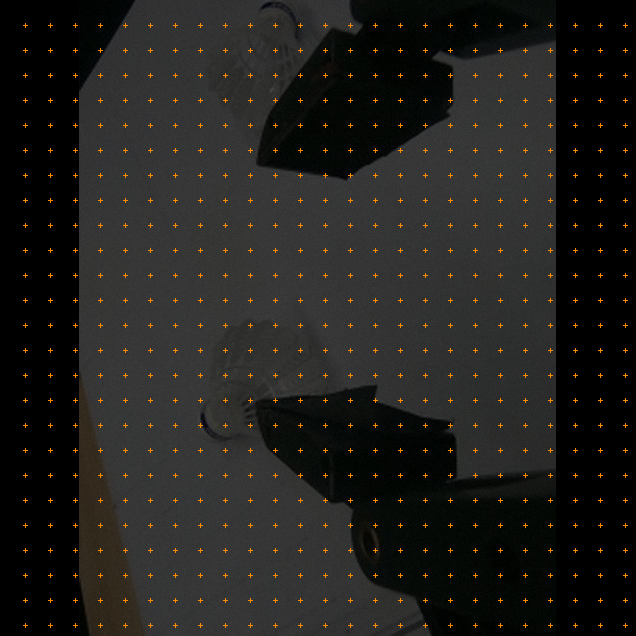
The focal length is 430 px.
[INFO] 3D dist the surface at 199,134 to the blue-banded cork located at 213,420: 22 centimetres
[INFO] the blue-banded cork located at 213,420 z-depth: 24 centimetres
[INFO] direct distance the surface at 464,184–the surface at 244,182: 15 centimetres
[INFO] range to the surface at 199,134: 32 centimetres
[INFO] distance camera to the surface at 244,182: 29 centimetres
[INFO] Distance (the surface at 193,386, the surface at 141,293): 10 centimetres
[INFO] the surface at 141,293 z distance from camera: 34 centimetres
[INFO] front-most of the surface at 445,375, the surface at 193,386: the surface at 445,375
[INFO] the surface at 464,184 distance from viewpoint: 20 centimetres
